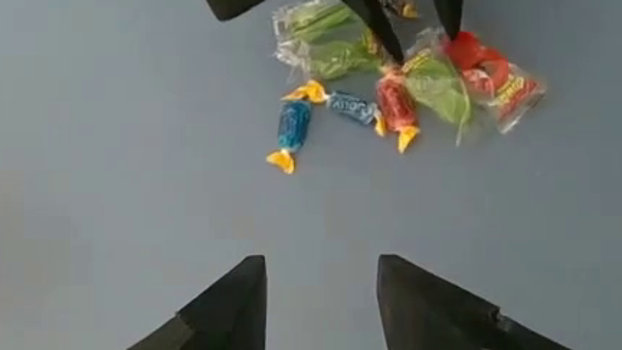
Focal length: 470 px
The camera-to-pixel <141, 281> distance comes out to 0.300 m.
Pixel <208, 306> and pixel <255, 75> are 0.267 m apart.
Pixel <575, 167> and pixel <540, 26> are 0.089 m apart.
